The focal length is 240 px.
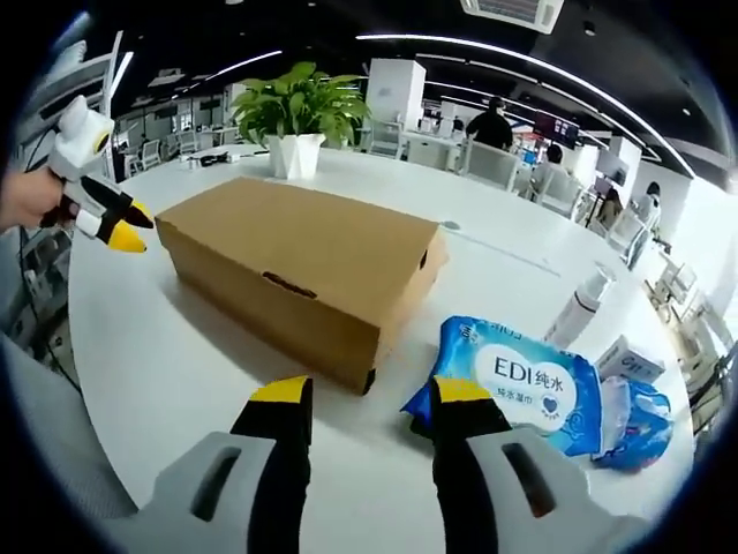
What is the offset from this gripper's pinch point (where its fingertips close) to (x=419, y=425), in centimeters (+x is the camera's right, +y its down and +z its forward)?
(2.4, 5.5, 2.1)

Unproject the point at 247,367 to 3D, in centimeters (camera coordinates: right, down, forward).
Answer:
(-10.8, 8.2, 18.1)

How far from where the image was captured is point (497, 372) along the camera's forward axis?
0.159 metres

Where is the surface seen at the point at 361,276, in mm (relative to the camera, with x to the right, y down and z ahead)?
(-6, 2, 151)

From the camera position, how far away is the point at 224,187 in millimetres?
276

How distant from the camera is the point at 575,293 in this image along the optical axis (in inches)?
7.09

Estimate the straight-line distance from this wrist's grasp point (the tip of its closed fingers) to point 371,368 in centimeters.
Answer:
2.4

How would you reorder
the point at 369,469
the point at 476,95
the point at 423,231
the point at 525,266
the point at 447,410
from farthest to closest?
the point at 476,95 → the point at 525,266 → the point at 423,231 → the point at 369,469 → the point at 447,410

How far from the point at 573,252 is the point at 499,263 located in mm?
336

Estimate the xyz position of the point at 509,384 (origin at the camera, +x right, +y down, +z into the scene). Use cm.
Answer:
(10.5, 8.5, 14.9)

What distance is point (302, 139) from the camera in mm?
543

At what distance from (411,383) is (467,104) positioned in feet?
22.086

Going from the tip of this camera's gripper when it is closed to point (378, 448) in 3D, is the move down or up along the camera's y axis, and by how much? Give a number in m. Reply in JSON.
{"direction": "down", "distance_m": 0.071}

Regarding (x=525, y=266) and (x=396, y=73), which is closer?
(x=525, y=266)

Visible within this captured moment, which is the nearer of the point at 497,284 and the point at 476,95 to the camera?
the point at 497,284

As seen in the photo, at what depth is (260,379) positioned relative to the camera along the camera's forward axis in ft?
0.576

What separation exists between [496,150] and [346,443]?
6.773 ft

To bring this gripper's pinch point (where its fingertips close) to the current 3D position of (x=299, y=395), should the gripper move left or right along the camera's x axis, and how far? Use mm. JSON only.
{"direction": "left", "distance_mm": 41}

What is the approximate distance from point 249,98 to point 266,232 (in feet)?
1.807

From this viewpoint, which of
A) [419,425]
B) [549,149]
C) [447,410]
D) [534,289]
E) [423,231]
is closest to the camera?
[447,410]

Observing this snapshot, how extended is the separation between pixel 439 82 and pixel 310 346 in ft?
22.563

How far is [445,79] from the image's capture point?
448.3 centimetres

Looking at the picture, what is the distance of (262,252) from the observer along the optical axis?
16.2 centimetres

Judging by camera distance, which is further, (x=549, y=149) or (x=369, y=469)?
(x=549, y=149)

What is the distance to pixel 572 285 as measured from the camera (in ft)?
1.131

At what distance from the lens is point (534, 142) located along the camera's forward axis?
4.314 meters

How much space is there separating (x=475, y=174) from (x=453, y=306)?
6.475 ft
